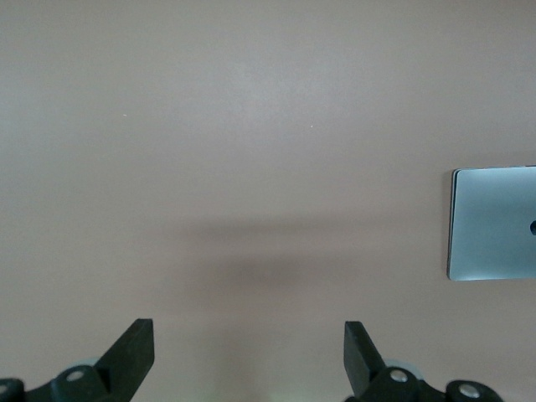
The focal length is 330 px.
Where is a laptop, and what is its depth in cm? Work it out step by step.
Pixel: (492, 238)
Opposite edges: (492, 167), (492, 279)
Span in pixels = 279 − 167 = 112 px
Physical span ≈ 21.0 cm
Distance from the camera = focal length × physical span / span in pixels = 330 × 21.0 / 112 = 61.9 cm
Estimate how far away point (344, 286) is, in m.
0.62
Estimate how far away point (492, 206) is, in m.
0.58
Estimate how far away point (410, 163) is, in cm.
57.6
